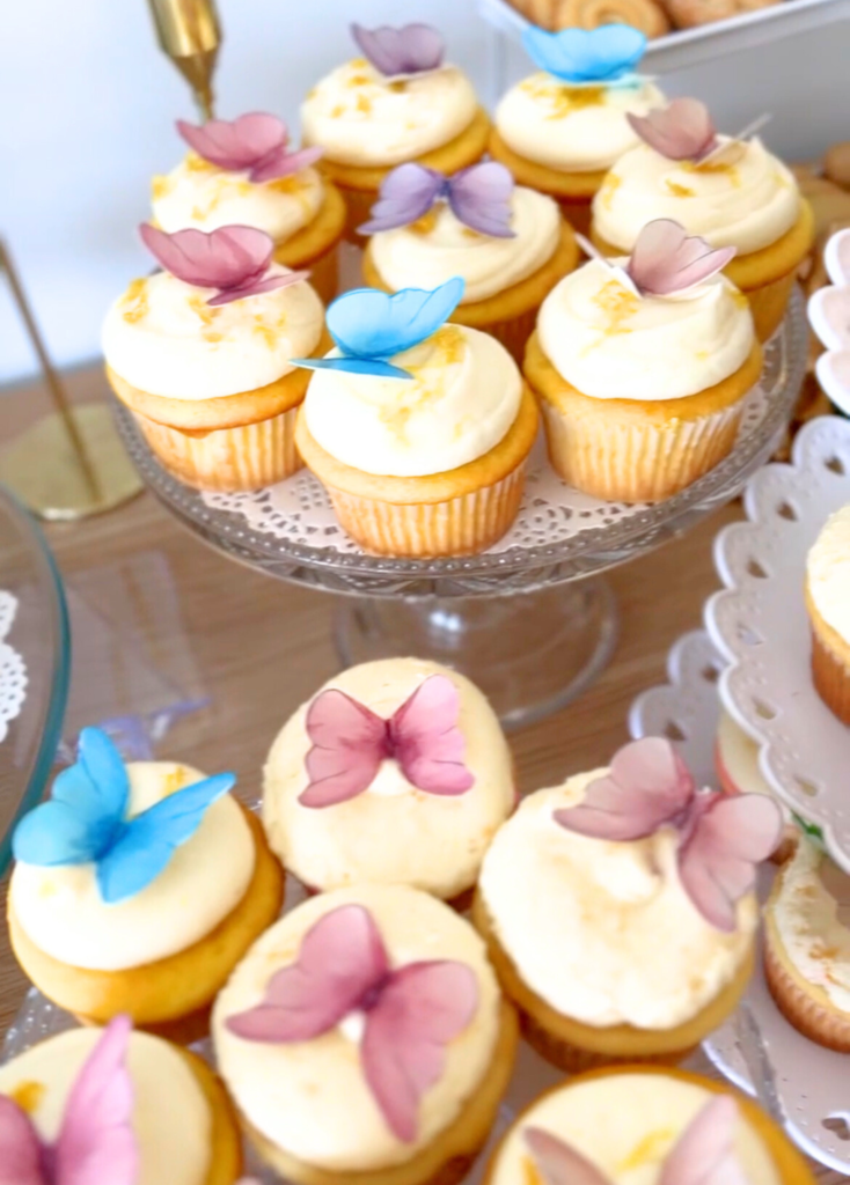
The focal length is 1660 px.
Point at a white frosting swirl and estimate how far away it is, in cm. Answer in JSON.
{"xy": [329, 1065], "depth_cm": 35.2}
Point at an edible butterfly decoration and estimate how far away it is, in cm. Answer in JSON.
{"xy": [380, 998], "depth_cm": 35.3}
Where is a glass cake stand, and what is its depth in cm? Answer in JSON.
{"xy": [497, 590], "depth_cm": 48.8}
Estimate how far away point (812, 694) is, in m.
0.498
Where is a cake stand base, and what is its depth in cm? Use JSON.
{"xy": [493, 640], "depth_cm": 64.1}
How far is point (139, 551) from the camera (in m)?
0.683
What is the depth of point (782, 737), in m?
0.483
